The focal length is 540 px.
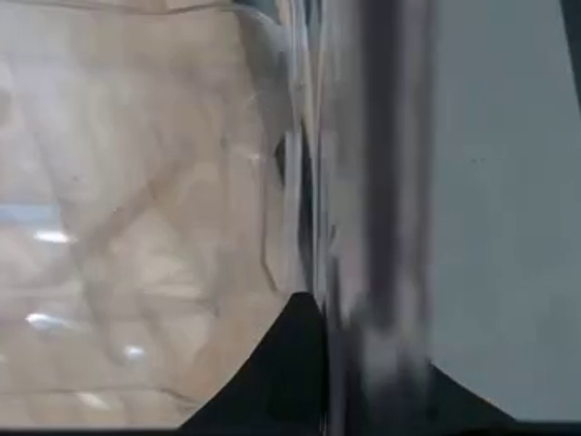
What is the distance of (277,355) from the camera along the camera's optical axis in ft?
0.252

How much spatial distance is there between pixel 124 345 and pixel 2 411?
8.0 cm

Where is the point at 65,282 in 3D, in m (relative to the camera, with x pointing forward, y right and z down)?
(0.317, -0.134, 0.038)

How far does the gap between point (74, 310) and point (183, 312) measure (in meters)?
0.065

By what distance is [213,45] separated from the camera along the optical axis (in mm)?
329

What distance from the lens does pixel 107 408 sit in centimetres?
33.0

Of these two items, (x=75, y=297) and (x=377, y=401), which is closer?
(x=377, y=401)

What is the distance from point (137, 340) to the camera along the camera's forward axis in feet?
1.088

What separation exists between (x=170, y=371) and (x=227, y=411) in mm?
295

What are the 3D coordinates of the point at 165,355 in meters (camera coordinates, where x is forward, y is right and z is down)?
(0.337, -0.079, 0.086)

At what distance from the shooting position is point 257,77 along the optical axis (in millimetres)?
338

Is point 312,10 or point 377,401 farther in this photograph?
point 312,10

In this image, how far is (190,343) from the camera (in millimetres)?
341

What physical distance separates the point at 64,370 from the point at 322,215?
0.610 feet

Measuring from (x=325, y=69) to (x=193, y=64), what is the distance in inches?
3.28

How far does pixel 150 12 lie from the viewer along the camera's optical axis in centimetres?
31.8

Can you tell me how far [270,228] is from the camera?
352 millimetres

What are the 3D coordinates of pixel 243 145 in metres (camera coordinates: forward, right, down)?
(0.341, -0.030, -0.046)

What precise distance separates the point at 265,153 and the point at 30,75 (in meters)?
0.145

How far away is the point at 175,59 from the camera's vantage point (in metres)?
0.324
